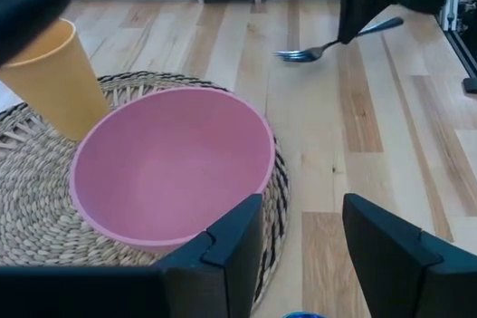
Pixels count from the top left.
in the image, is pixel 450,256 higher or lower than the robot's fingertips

Lower.

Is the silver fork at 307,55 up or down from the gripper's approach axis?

Up.

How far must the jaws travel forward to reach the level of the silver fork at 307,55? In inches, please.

13.7 in.

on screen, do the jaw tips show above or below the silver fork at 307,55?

Below.

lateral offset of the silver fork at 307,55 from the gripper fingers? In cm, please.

Right: 3.0 cm.

